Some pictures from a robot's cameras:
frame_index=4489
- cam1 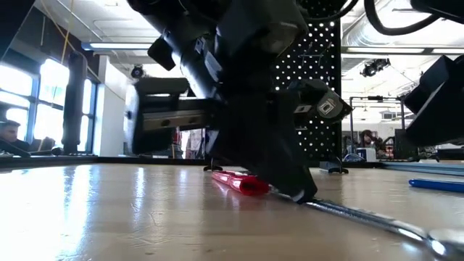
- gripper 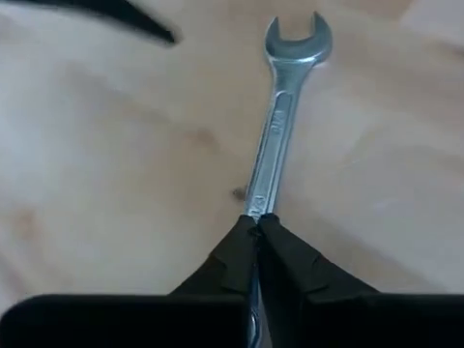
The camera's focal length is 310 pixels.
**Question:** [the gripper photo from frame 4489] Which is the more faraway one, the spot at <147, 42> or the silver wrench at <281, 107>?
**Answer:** It's the spot at <147, 42>.

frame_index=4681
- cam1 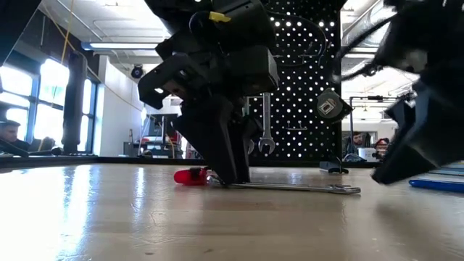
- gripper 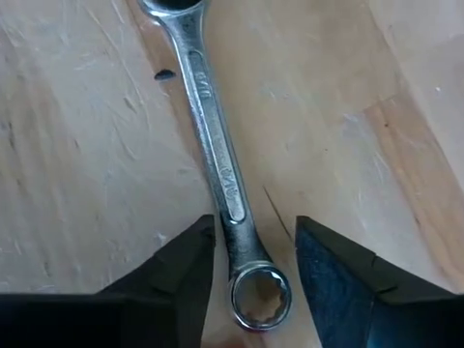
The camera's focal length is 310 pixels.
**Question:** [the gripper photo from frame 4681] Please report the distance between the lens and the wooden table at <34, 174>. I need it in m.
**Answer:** Looks like 0.099 m.

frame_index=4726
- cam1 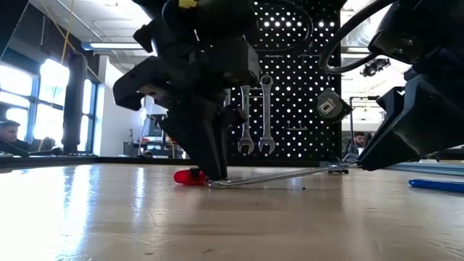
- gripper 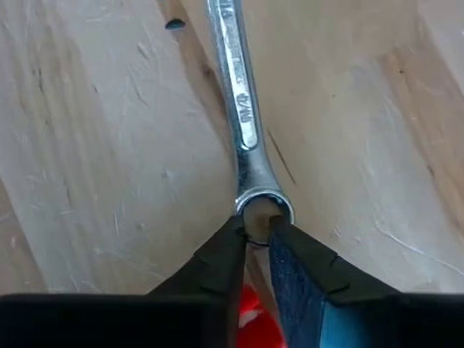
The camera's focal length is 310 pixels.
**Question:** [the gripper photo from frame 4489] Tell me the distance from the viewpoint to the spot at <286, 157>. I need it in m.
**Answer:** Maybe 0.103 m.

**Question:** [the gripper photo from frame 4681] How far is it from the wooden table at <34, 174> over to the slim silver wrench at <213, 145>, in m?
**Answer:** They're about 0.058 m apart.

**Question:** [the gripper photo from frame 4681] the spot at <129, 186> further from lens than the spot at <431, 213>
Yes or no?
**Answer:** No

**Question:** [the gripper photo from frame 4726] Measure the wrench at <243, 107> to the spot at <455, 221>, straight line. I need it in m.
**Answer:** Estimated: 0.094 m.

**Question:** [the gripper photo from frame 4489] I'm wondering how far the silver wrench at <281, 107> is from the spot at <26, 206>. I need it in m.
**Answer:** Roughly 0.101 m in a straight line.

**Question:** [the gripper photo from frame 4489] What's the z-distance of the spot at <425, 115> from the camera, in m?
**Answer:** It's roughly 0.101 m from the lens.

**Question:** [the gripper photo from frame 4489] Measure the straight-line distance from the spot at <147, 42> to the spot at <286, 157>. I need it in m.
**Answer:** Approximately 0.076 m.

